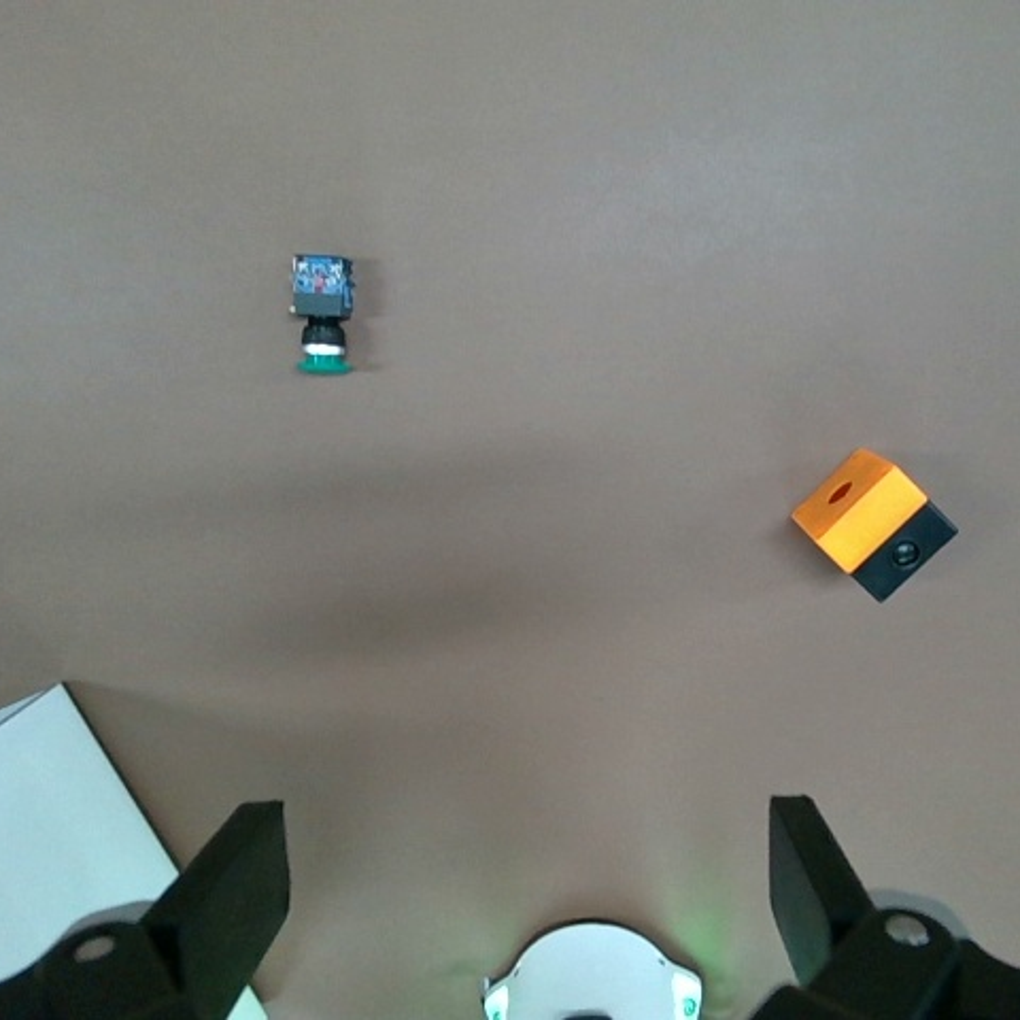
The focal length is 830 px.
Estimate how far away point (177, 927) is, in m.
0.113
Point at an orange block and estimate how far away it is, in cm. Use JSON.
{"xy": [868, 498], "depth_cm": 53.7}
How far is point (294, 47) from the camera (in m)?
0.538
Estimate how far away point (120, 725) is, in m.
0.658
